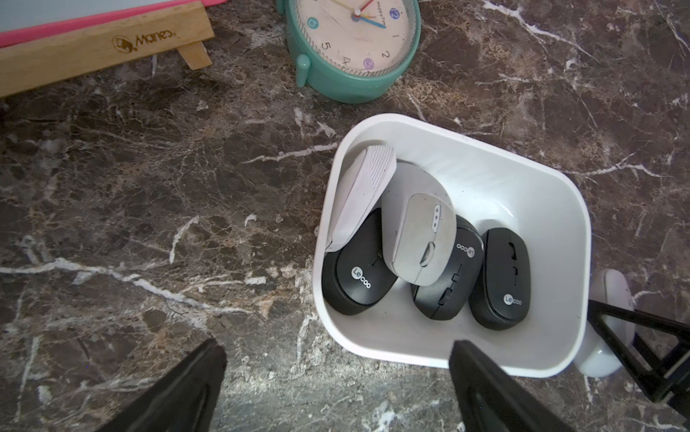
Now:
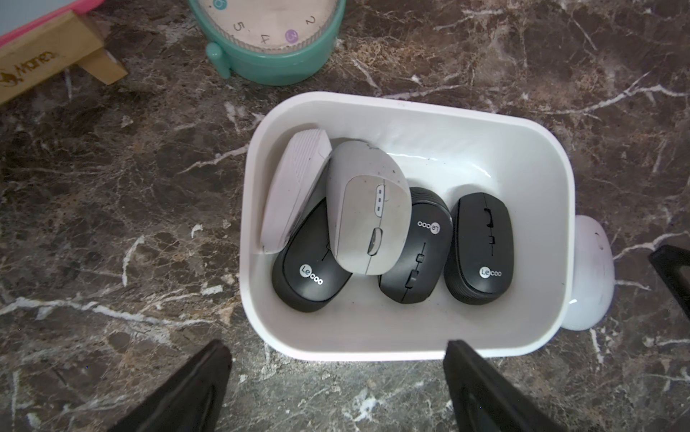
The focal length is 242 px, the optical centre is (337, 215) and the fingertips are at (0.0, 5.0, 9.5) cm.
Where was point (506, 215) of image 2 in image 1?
[526, 251]
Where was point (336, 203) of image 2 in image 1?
[398, 214]
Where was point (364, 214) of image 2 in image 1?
[423, 227]
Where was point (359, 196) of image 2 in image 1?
[420, 211]
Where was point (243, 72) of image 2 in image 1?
[317, 85]
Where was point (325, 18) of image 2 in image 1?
[398, 56]
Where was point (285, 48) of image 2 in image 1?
[366, 73]
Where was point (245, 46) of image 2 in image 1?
[333, 64]
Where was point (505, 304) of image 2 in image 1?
[522, 332]
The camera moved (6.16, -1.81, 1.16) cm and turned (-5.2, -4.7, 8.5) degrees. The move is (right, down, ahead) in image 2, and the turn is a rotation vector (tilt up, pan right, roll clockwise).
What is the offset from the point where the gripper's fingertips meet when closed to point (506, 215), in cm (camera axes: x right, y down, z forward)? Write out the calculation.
In image 1: (526, 251)
Lens distortion: small
Corrected for the turn = (526, 251) rotated by (5.2, 4.7, -8.5) degrees = (561, 199)
Disparity in x = 561 - 506 = 55 px
Pixels from centre = 561 - 337 = 224 px
Depth = (focal length · move right - pixels from centre · move ahead) / disparity = (242 · 6.16 - 224 · 1.16) / 55 = (1490.72 - 259.84) / 55 = 1230.88 / 55 = 22.4 cm
Right of the camera ≈ 15.8 cm
Down from the camera ≈ 0.0 cm
Offset = (right, down, depth) - fingertips = (15.8, 0.0, 22.4) - (0.0, 5.0, 9.5) = (15.8, -5.0, 12.9) cm
Between the fingers? no
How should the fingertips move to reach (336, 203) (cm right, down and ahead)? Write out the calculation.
In image 1: (398, 214)
Lens distortion: small
Corrected for the turn = (398, 214) rotated by (5.2, 4.7, -8.5) degrees = (417, 181)
Disparity in x = 417 - 336 = 81 px
Pixels from centre = 417 - 337 = 80 px
Depth = (focal length · move right - pixels from centre · move ahead) / disparity = (242 · 6.16 - 80 · 1.16) / 81 = (1490.72 - 92.8) / 81 = 1397.92 / 81 = 17.3 cm
Right of the camera = (x - centre x) · depth / focal length = (336 - 337) · 17.3 / 242 = -0.1 cm
Down from the camera = (y - centre y) · depth / focal length = (203 - 215) · 17.3 / 242 = -0.9 cm
Offset = (right, down, depth) - fingertips = (-0.1, -0.9, 17.3) - (0.0, 5.0, 9.5) = (-0.1, -5.9, 7.8) cm
Between the fingers? no
